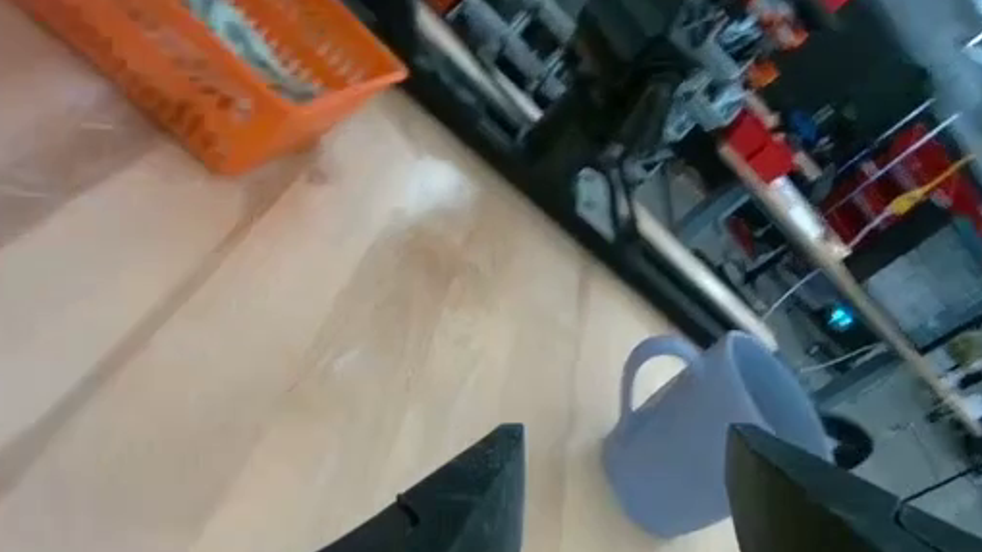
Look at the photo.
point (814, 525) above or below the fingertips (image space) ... Below.
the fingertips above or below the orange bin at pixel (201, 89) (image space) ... Below.
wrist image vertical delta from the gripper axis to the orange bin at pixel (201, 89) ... Up: 63 mm.
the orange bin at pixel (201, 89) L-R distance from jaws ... Left: 155 mm.
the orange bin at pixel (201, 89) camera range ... 246 mm.
